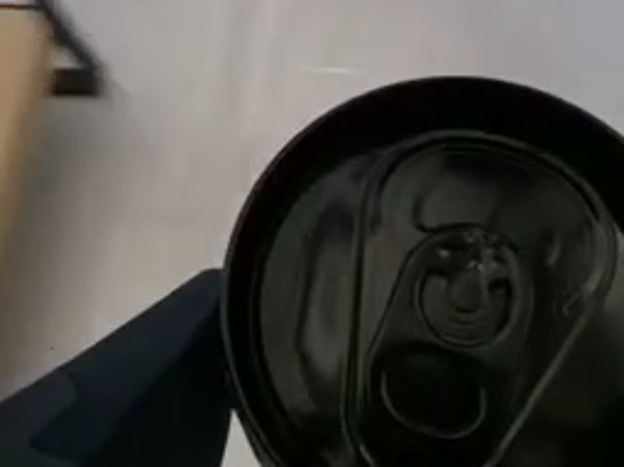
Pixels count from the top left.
Prompt: At what distance from the camera does the black-topped can near 468,319 appear (centimeters)? A rough figure will do. Answer in JSON.
Response: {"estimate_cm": 9}

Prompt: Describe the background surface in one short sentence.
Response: The background is a plain, pale grey-white surface.

Prompt: Is the point at 40,162 farther from the camera than the point at 177,343, or is it the other way around? Answer in JSON.
Response: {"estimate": "point at 40,162"}

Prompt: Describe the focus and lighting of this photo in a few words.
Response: Slightly blurry and dim

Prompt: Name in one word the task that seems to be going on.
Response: Grasping

Prompt: From where this photo was taken, how far away is the point at 15,106 (centimeters)? A rough figure will do. Answer in JSON.
Response: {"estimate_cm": 25}

